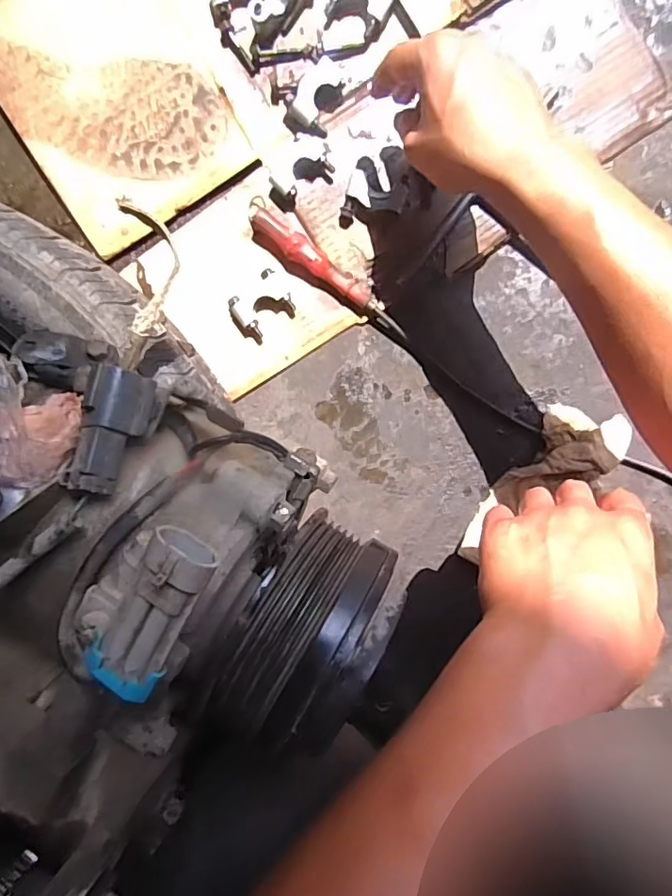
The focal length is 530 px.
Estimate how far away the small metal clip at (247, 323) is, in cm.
44.3
